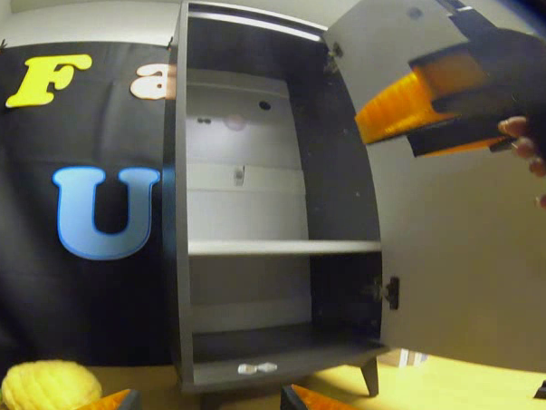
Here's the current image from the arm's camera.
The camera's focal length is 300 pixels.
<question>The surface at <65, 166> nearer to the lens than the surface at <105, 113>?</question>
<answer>Yep</answer>
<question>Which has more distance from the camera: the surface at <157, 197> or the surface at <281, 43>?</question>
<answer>The surface at <157, 197></answer>
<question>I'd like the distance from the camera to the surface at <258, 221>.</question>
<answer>67.9 centimetres</answer>
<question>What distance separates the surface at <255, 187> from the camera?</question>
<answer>69.8 centimetres</answer>
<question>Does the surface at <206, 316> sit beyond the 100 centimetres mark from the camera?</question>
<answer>Nope</answer>
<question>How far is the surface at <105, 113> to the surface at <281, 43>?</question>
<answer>57.2 centimetres</answer>
